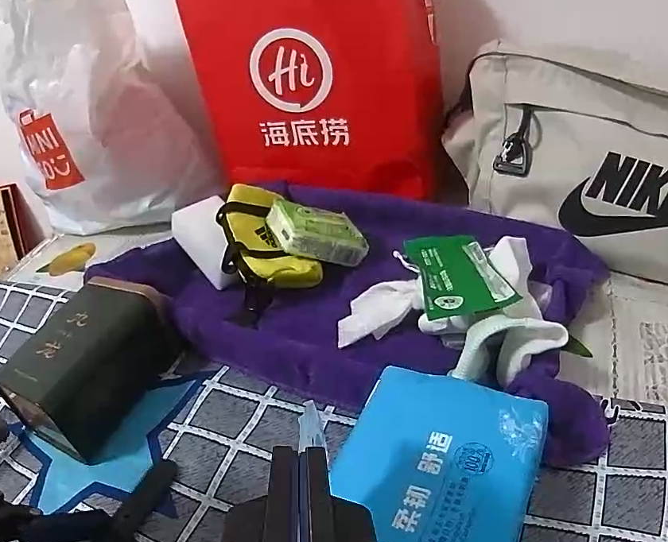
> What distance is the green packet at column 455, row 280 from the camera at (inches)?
11.9 in
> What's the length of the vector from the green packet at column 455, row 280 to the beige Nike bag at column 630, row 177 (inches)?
7.5 in
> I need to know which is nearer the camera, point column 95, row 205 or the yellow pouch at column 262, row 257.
the yellow pouch at column 262, row 257
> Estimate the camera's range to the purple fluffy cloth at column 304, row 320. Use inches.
14.5 in
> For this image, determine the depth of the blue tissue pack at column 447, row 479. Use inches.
7.3 in
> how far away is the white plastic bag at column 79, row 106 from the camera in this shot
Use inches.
17.1 in
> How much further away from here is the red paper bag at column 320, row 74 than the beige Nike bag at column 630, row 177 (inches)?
3.5 in
